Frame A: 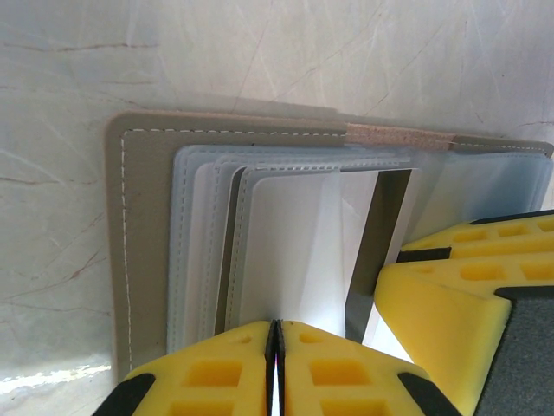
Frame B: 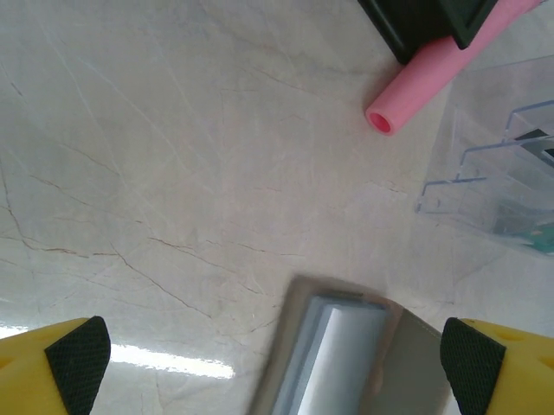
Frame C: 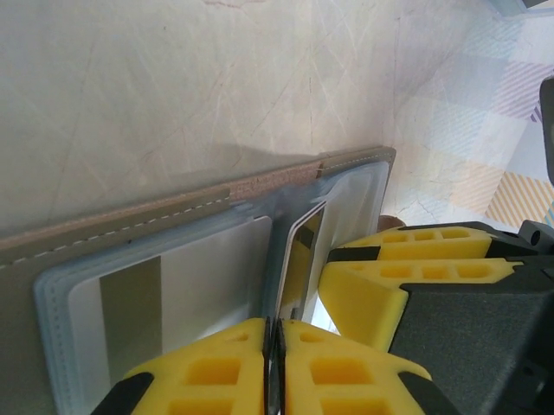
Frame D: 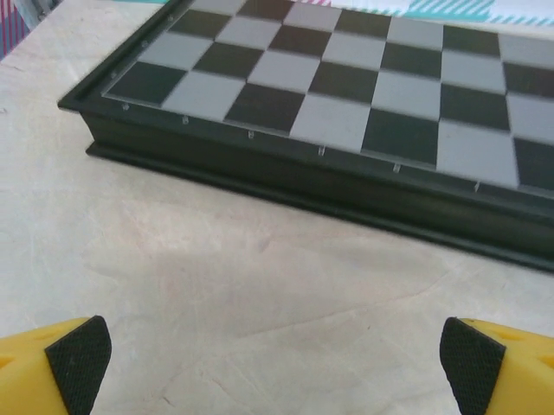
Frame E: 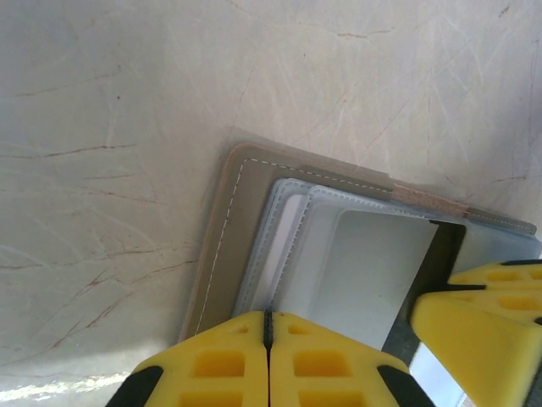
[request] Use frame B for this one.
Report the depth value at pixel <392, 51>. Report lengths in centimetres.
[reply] 20.9
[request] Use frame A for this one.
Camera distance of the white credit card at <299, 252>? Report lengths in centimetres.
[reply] 9.3
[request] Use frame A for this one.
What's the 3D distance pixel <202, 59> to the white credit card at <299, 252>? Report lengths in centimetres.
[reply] 5.3
